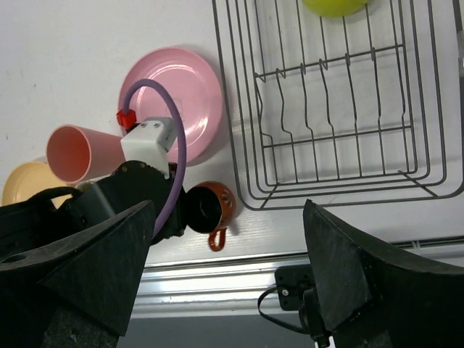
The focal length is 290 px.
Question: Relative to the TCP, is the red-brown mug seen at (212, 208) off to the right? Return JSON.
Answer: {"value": false}

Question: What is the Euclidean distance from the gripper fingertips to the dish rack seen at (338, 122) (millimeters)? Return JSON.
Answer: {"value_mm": 334}

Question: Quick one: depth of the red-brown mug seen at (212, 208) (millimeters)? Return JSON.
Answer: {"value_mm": 473}

